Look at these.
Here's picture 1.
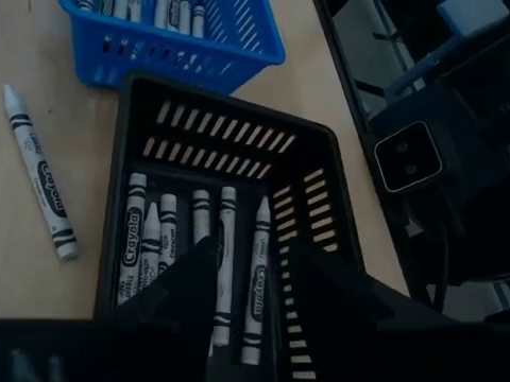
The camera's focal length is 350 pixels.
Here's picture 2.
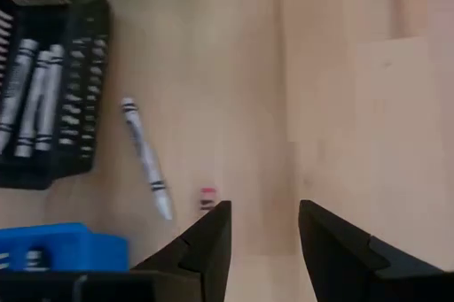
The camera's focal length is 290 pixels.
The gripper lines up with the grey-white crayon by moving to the left.
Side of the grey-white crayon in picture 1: left.
